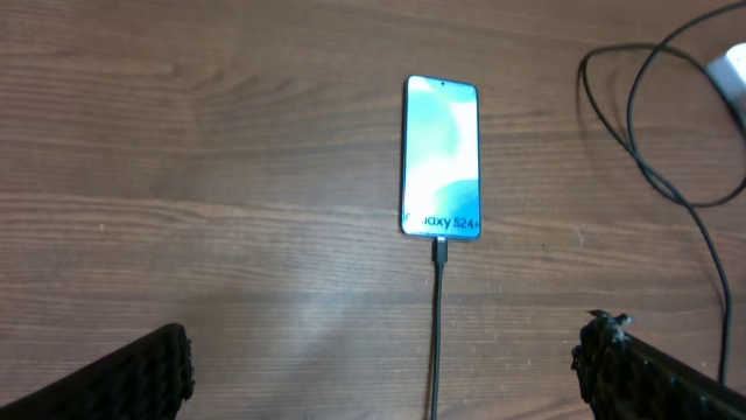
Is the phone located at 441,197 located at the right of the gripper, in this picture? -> Yes.
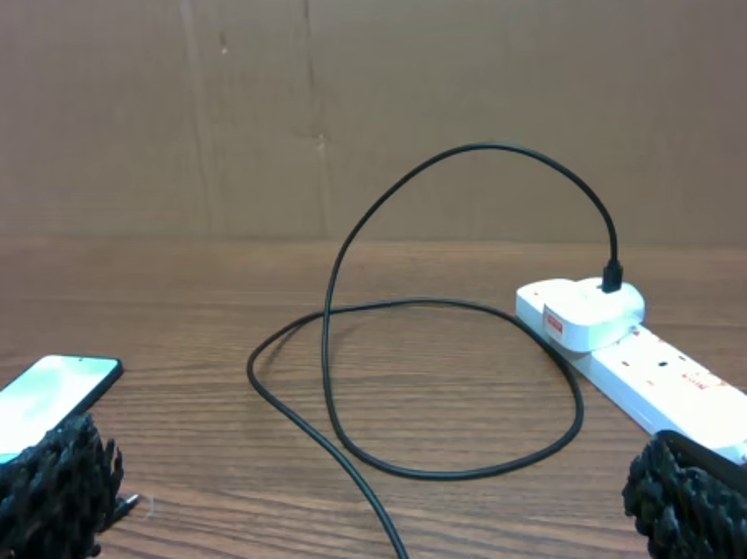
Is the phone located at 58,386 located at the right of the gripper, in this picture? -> No.
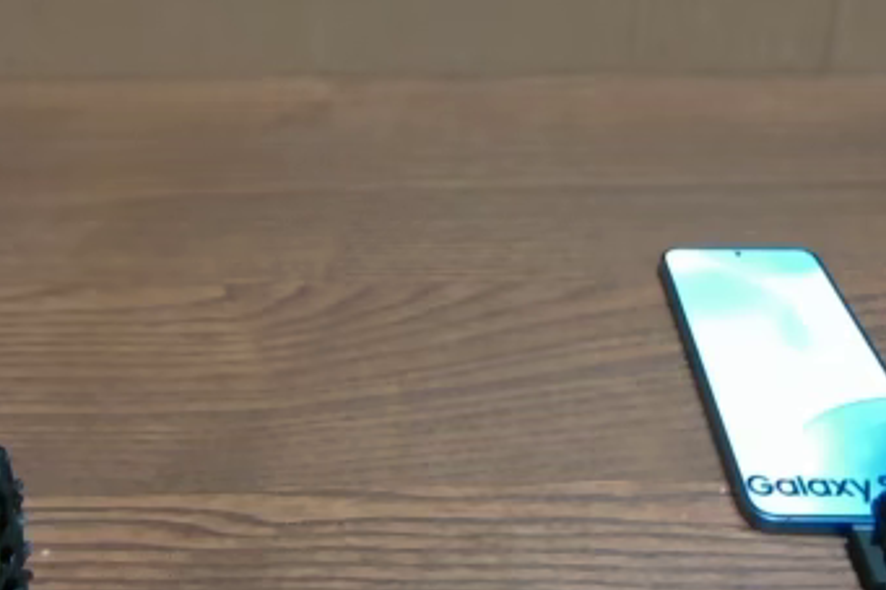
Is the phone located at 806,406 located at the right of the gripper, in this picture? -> Yes.
